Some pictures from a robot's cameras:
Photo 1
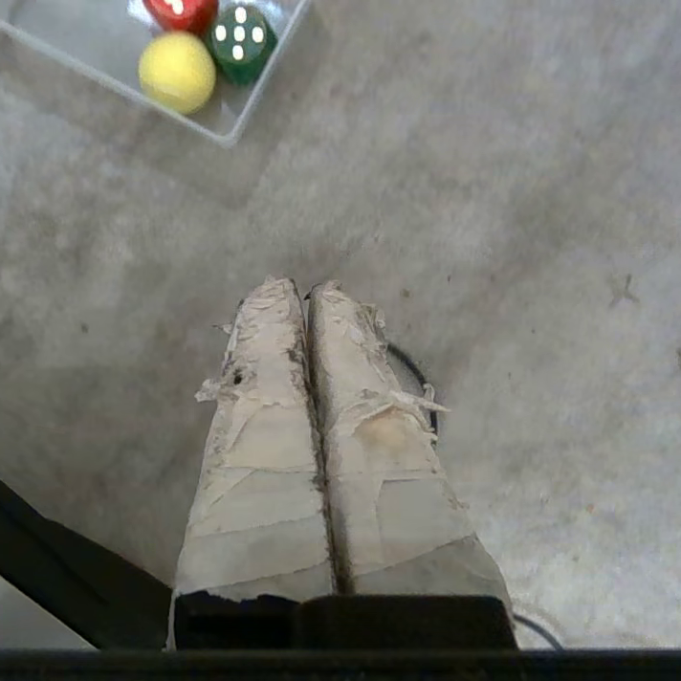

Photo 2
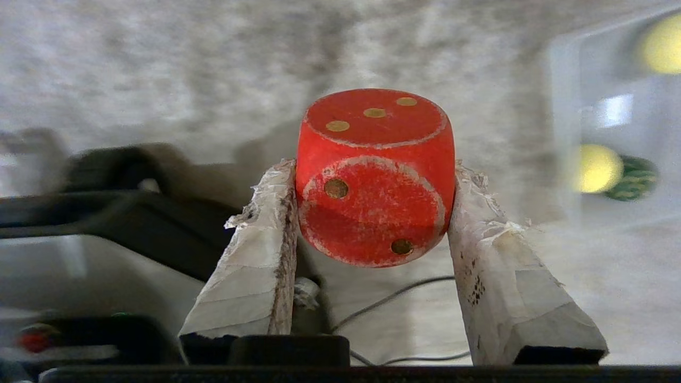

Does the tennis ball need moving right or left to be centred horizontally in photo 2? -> Left.
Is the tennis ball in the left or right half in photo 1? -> Left.
